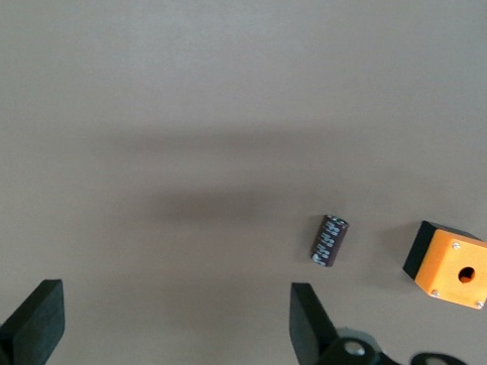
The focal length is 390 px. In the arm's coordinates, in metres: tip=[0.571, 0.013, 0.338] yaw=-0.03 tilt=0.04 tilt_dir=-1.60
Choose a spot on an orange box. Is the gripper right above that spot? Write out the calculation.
Orange box: pixel (451, 264)
Going straight down, the gripper lands at: (195, 155)
Error right in the image ≈ 0.306 m
Error up in the image ≈ -0.126 m
Image right, in the arm's axes = (cos(yaw), sin(yaw)) = (cos(-0.03), sin(-0.03)) = (1.000, -0.030)
Image up, in the arm's axes = (-sin(yaw), cos(yaw)) = (0.030, 1.000)
Move = error right * image right + error up * image up = 0.306 * (1.000, -0.030) + (-0.126) * (0.030, 1.000) = (0.302, -0.135) m
Target = tip + move = (0.571, 0.013) + (0.302, -0.135) = (0.873, -0.122) m
Distance to move = sqrt(0.302^2 + (-0.135)^2) = 0.331 m
Lined up (within 0.02 m)? 0.331 >= 0.02, so no
